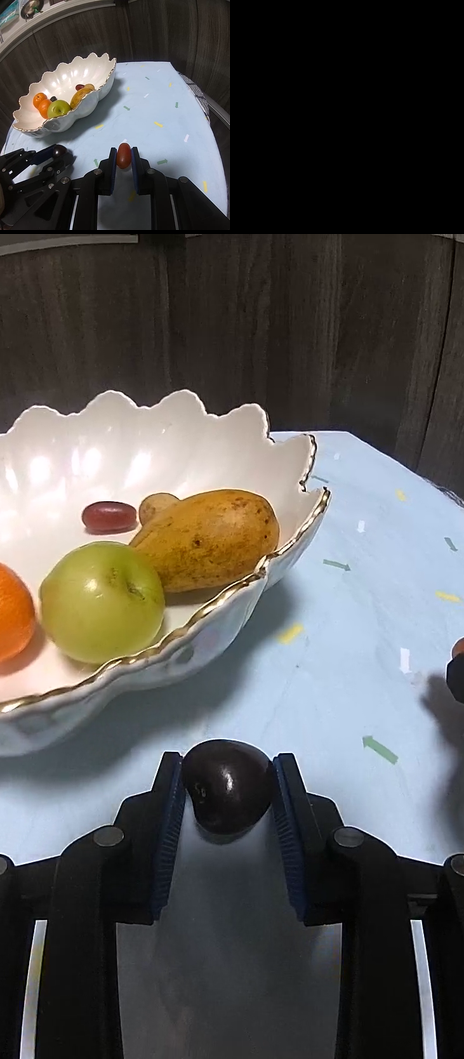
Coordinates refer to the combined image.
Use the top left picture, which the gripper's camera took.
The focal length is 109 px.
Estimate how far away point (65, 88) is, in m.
0.284
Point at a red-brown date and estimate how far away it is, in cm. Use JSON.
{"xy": [124, 158], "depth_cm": 10.6}
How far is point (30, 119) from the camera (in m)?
0.199
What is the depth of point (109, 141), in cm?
16.2
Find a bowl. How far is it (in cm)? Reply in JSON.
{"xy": [60, 125], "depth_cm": 13.8}
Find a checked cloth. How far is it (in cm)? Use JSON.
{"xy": [198, 93], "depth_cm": 19.7}
